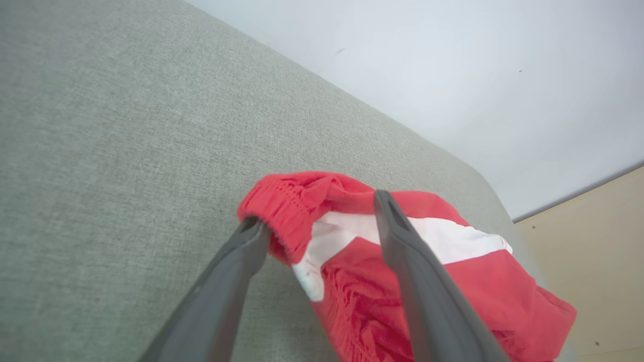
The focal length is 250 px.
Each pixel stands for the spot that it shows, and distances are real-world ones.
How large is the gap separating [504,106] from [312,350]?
74.4cm

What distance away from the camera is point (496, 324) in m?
0.171

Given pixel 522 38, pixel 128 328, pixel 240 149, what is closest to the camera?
pixel 128 328

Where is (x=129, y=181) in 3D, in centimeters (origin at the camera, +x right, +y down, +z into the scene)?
(-10.2, -0.6, 12.6)

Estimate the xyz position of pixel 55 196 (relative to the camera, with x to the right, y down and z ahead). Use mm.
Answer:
(-122, 2, 105)

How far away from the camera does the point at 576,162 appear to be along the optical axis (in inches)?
32.51

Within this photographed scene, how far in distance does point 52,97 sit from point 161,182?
0.073 m

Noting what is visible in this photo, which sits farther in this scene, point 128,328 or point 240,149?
point 240,149

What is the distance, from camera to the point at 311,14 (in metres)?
0.422

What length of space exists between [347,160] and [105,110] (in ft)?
0.631

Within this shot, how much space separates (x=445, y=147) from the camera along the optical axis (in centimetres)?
71.8

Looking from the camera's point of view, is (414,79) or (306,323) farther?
(414,79)

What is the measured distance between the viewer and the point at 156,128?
0.149m

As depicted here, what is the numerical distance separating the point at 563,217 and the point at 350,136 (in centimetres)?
119.8

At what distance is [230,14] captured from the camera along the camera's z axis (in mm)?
406

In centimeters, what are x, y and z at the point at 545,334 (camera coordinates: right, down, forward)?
(17.7, 11.2, 18.2)

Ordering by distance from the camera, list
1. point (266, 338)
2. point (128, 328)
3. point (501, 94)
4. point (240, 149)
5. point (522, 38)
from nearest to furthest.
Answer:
1. point (128, 328)
2. point (266, 338)
3. point (240, 149)
4. point (522, 38)
5. point (501, 94)

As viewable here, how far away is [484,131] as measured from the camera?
67.8 centimetres

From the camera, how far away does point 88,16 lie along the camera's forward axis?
16.1cm

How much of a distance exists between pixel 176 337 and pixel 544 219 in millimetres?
1414

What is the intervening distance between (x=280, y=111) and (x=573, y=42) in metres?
0.681

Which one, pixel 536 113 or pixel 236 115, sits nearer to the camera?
pixel 236 115

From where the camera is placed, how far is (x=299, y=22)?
43.0cm
